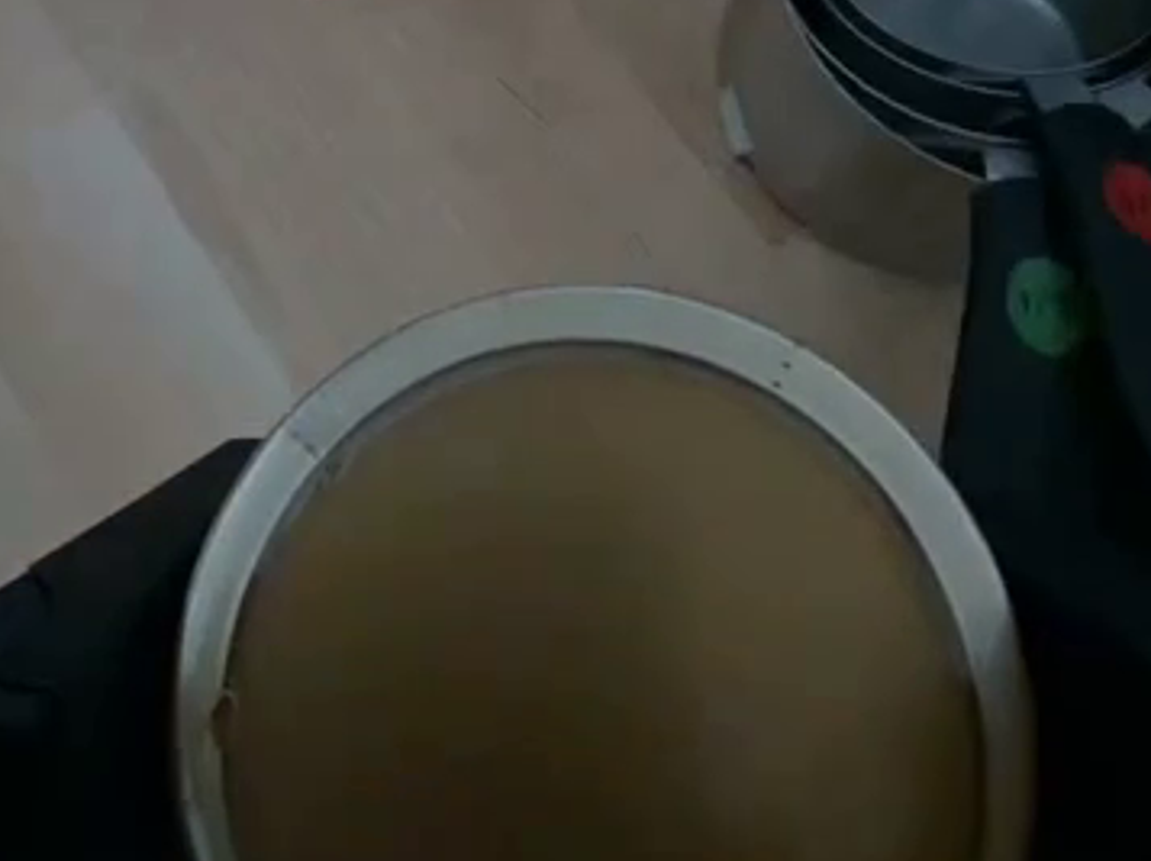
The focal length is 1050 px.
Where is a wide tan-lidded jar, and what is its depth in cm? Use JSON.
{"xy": [598, 636], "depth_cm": 7.7}
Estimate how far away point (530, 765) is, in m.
0.076
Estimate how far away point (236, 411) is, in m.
0.193
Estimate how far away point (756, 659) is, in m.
0.076
